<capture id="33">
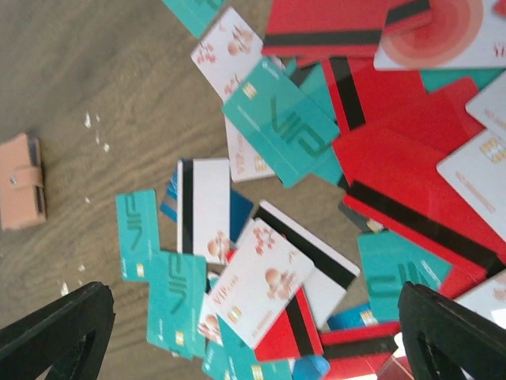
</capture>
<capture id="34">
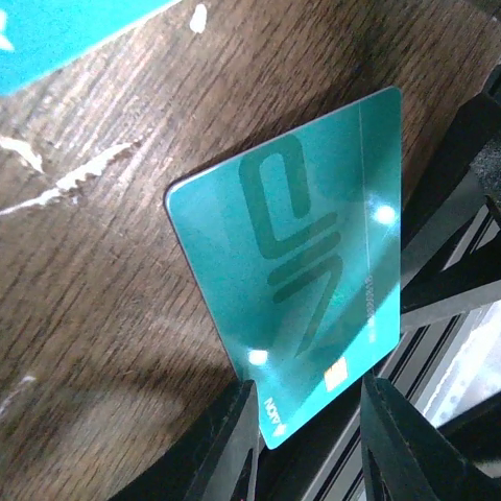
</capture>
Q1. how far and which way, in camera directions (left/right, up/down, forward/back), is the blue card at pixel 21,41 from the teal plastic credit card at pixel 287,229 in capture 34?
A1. Left: 0.027 m, up: 0.018 m, back: 0.041 m

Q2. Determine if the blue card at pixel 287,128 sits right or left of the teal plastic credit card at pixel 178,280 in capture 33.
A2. Right

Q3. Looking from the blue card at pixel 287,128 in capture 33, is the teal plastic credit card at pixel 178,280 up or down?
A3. Down

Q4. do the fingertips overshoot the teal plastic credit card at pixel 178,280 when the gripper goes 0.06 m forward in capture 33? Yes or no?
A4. No

